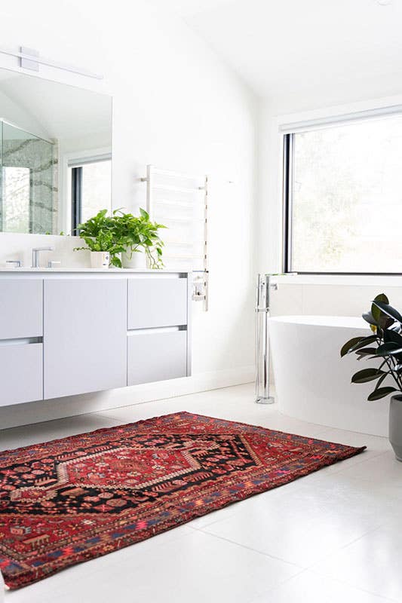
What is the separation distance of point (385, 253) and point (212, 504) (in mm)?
3019

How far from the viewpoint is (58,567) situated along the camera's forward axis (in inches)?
79.1

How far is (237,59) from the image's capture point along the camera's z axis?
5207 millimetres

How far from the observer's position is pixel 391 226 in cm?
500

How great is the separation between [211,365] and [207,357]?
0.25ft

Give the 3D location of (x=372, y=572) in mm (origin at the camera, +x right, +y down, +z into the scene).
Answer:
(517, 818, 2010)

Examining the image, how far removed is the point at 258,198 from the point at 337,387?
90.0 inches

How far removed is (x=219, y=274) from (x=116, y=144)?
1.41 meters

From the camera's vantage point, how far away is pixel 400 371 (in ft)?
10.5

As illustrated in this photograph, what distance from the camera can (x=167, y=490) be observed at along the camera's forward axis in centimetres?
272

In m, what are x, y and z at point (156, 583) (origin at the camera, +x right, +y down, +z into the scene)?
(-0.13, 0.82, 1.95)

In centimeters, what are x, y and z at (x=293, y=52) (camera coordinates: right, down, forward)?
(69, -187, 500)

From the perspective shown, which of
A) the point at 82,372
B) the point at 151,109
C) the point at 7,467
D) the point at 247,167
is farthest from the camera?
the point at 247,167

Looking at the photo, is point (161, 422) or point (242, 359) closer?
point (161, 422)

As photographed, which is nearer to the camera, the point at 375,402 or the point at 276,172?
the point at 375,402

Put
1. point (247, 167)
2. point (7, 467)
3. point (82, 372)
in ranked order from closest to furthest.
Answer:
point (7, 467)
point (82, 372)
point (247, 167)

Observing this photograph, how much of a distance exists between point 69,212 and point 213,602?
2798mm

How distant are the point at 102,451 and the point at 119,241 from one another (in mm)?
1438

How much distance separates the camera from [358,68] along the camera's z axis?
4934mm

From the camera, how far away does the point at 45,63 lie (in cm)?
393

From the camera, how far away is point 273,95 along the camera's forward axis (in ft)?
18.1

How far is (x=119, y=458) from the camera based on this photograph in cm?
318

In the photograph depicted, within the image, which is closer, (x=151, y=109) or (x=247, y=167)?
(x=151, y=109)
